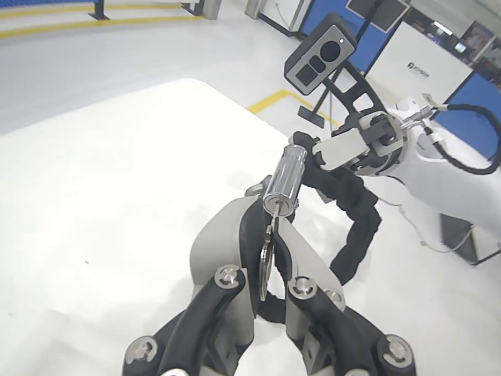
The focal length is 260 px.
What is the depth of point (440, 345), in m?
1.46
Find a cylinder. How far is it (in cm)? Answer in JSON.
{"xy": [282, 192], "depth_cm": 13.8}
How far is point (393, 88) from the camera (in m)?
3.62
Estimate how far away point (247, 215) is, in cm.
11.6
